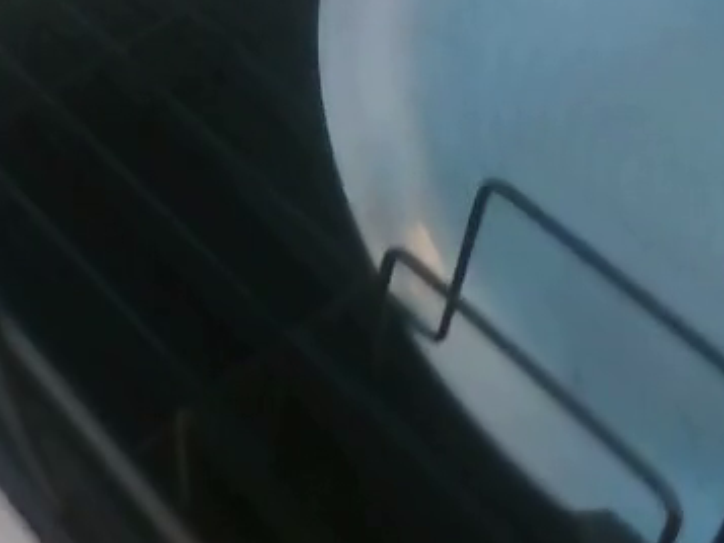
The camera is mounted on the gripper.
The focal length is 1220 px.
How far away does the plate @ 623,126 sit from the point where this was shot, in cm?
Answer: Approx. 26.5 centimeters.
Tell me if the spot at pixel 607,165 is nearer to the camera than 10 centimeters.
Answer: No.
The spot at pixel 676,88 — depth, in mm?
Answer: Approx. 252 millimeters.
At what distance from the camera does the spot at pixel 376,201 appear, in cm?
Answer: Approx. 31.8 centimeters.
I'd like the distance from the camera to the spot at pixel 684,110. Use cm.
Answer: Approx. 25.3 centimeters.
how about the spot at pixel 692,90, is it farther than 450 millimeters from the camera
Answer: No.
